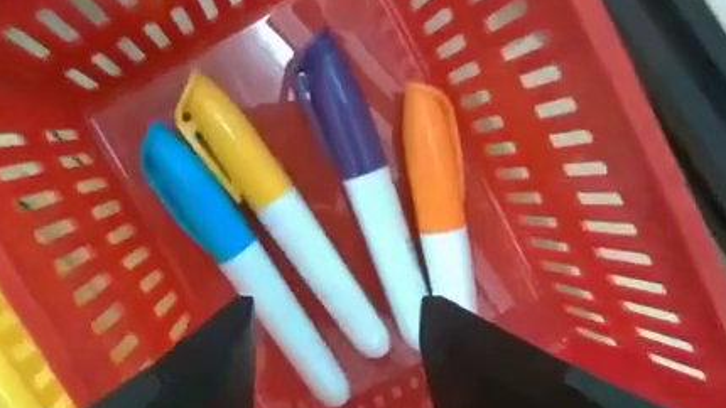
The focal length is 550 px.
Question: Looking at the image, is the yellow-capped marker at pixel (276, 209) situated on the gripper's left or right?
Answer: left

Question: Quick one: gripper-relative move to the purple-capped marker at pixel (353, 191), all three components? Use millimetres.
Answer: 7 millimeters to the right, 14 millimeters up, 38 millimeters forward

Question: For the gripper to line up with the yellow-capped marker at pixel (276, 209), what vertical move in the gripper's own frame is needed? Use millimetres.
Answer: 10 millimeters up

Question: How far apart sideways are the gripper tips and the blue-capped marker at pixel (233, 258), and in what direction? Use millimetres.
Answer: 23 millimeters to the left

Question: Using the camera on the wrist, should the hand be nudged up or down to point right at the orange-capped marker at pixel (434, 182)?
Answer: up

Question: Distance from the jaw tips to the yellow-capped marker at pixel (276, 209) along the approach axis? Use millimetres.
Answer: approximately 34 millimeters

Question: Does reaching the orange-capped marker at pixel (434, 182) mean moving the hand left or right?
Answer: right

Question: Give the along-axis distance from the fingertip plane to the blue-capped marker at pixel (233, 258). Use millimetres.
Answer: approximately 29 millimeters

